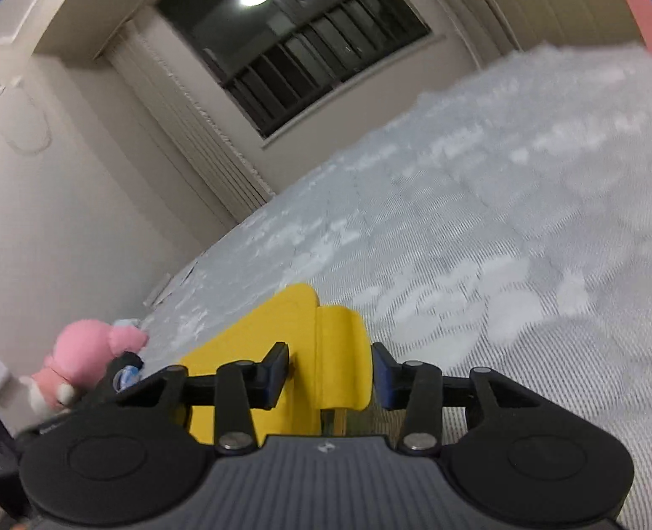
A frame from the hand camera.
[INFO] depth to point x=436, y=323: 214 mm
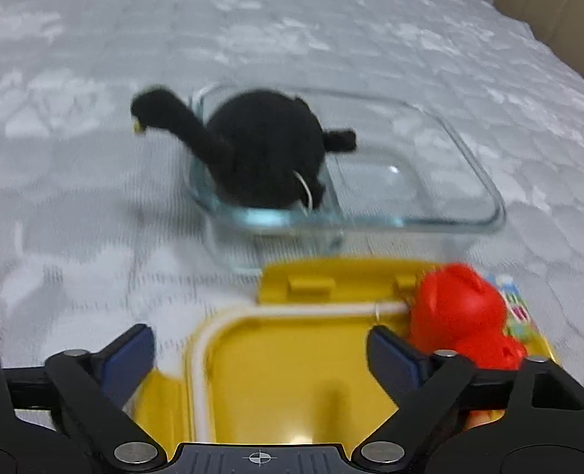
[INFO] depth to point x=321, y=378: 192 mm
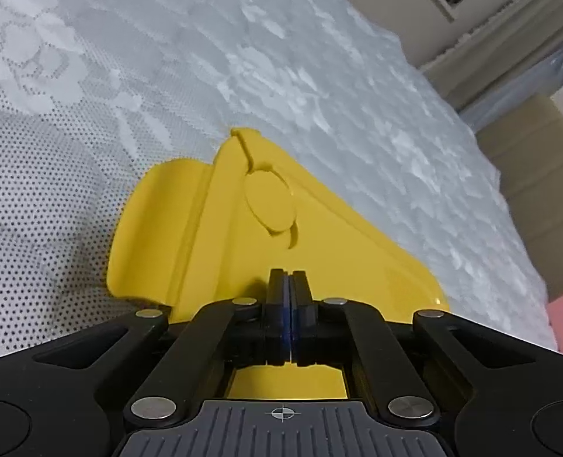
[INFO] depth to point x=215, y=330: 93 mm
